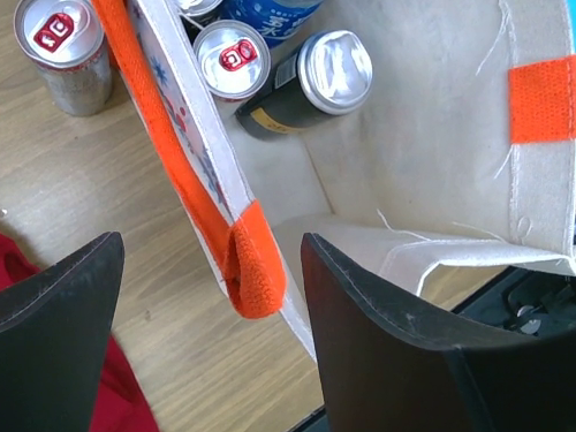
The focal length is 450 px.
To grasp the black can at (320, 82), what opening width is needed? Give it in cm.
5.3 cm
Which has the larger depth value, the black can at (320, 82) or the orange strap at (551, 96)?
the black can
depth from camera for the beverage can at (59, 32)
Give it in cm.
26.5 cm
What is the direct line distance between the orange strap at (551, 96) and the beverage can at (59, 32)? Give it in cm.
26.3 cm
